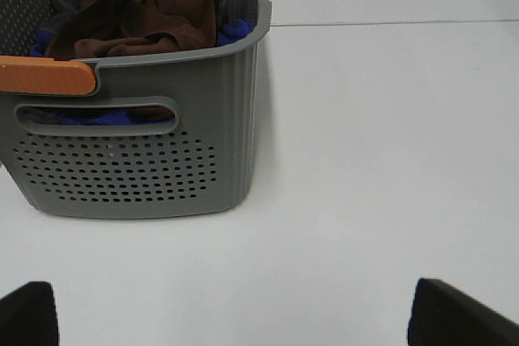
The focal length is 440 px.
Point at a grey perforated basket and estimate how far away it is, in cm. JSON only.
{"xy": [142, 170], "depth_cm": 39.3}
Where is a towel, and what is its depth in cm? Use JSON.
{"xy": [133, 31], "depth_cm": 46.4}
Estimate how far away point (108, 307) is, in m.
0.393
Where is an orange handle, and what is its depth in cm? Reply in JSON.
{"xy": [20, 73], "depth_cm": 29.4}
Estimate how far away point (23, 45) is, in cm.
48.9
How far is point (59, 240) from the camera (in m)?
0.440
